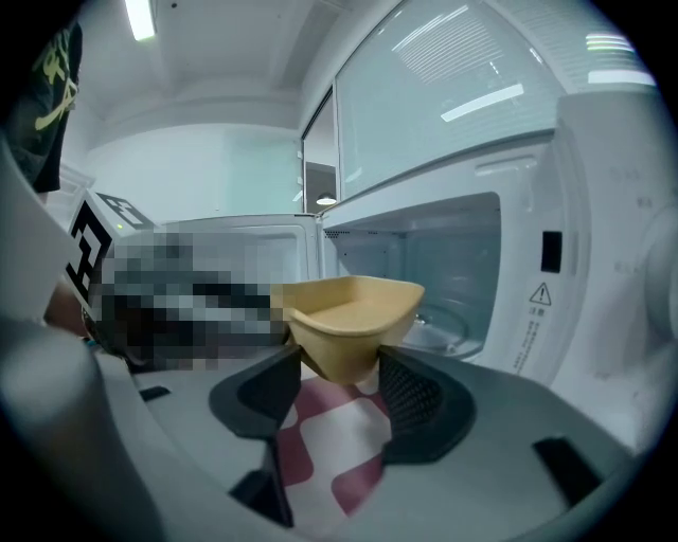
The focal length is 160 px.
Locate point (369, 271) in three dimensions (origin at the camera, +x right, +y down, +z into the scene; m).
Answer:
(0.077, 0.011, 0.414)

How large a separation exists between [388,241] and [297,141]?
217.3 cm

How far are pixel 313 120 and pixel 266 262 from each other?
207.1cm

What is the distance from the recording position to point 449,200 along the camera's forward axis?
0.352 feet

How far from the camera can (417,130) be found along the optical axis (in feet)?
1.506

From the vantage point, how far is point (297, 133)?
1.737 m

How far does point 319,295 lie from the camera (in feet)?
0.545

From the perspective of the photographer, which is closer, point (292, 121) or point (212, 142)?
point (212, 142)

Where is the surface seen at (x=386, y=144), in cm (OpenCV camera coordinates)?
(21.2, -56.2, 60.9)

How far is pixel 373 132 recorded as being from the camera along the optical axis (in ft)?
2.174

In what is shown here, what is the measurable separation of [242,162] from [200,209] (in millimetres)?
698

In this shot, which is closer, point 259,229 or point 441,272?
point 259,229

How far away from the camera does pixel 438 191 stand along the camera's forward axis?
4.43 inches

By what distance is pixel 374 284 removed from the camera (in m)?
0.183

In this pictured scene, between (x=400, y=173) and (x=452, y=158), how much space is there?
2.00 inches

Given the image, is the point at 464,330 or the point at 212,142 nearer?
the point at 464,330

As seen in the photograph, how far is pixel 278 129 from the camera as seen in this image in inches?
63.96

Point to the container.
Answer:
(351, 318)
